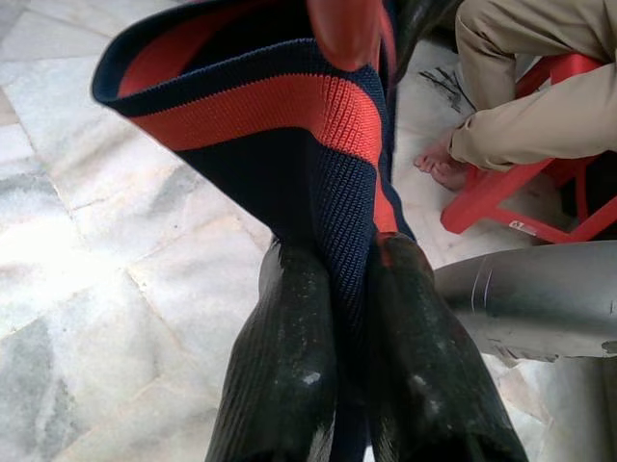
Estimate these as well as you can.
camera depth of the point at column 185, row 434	71.7 cm
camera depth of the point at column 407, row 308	6.3 cm
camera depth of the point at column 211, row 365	78.1 cm
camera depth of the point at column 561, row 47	77.1 cm
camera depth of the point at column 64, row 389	70.8 cm
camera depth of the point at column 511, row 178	84.3 cm
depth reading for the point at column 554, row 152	72.8 cm
